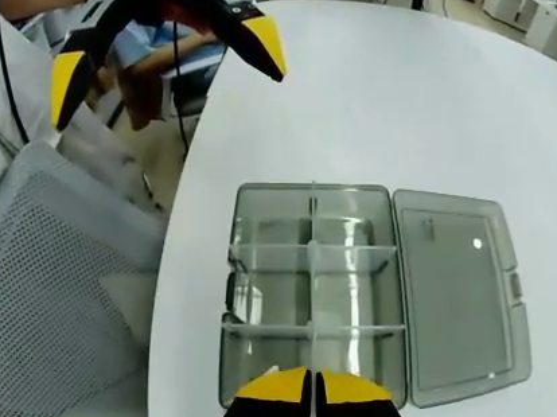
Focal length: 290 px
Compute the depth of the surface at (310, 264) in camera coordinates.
The depth of the surface at (310, 264) is 8.5 inches.
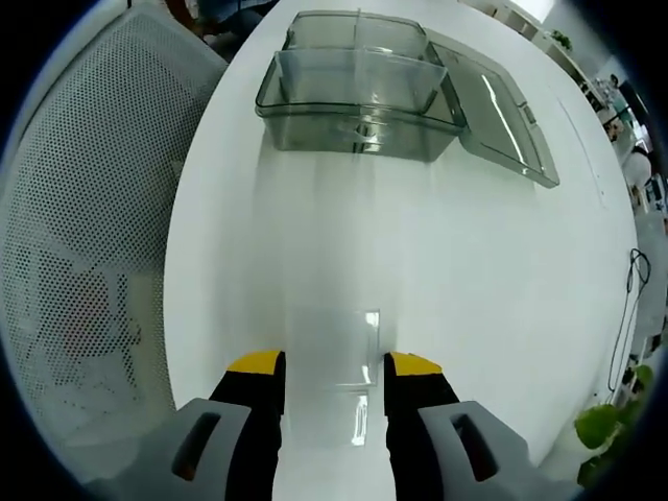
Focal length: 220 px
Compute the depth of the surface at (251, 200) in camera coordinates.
The depth of the surface at (251, 200) is 5.2 inches.
